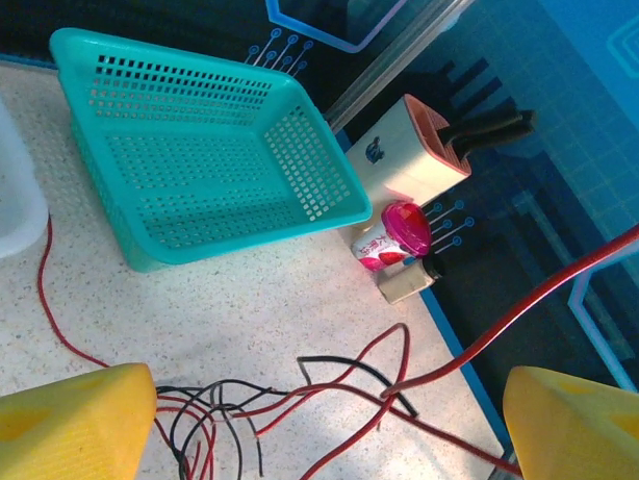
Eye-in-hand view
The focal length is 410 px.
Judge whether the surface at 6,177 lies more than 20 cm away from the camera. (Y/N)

Y

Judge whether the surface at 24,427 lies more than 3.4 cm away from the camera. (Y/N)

Y

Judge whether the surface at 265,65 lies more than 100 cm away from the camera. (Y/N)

N

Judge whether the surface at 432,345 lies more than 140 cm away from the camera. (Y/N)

N

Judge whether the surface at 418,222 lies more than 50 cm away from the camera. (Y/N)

Y

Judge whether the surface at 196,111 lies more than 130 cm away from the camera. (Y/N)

N

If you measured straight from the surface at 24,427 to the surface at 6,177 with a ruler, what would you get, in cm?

Somewhere around 29.1 cm.

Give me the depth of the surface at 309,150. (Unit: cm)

Around 62.0 cm.

